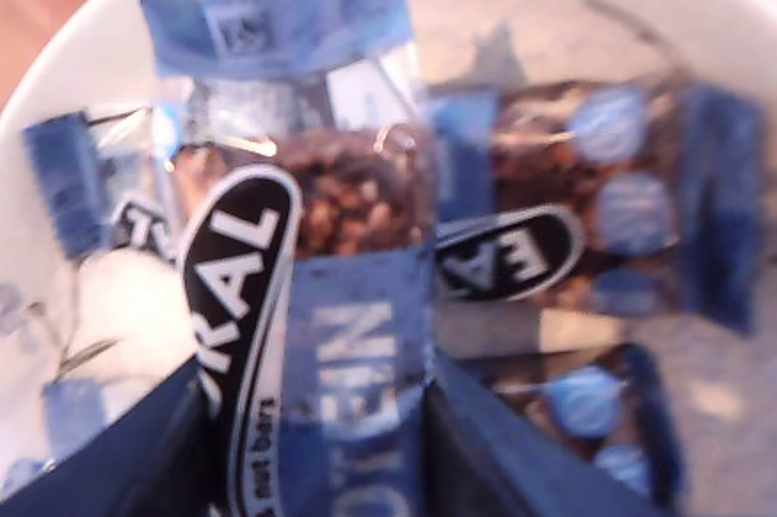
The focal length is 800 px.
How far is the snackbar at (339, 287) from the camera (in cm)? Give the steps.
Physical size: about 3.3 cm
Edge pixels: (191, 307), (433, 276)
Apparent size = sqrt((433 - 191)^2 + (307 - 276)^2) = 244 px
Distance = focal length * physical size / apparent size = 800 * 3.3 / 244 = 10.8 cm
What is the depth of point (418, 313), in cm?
10.8
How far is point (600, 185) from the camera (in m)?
0.124
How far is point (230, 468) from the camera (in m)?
0.109
